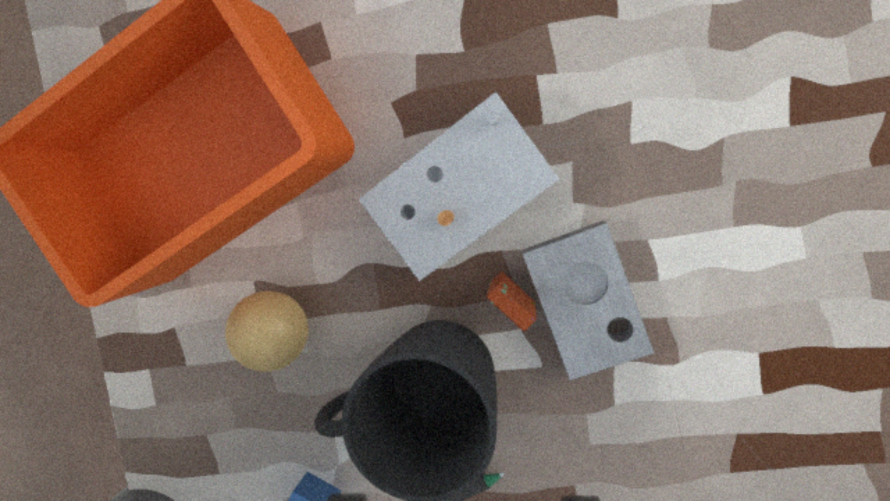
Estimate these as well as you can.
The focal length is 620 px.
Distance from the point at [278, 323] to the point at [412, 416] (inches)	4.5 inches
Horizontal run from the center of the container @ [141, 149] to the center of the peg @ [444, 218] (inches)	7.1 inches
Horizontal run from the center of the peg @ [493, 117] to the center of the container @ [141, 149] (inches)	8.1 inches
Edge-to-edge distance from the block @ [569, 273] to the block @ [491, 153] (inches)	1.0 inches
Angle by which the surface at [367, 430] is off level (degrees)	87 deg
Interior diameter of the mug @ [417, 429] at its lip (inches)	3.2 inches
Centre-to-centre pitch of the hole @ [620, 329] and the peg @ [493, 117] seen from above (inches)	6.1 inches
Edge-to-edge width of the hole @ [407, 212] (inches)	0.4 inches
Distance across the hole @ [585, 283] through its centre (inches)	1.1 inches
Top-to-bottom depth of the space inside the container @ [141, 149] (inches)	2.9 inches
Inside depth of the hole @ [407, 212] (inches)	0.4 inches
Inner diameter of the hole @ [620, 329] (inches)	0.7 inches
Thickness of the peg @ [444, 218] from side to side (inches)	0.4 inches
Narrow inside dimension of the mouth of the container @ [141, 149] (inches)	4.1 inches
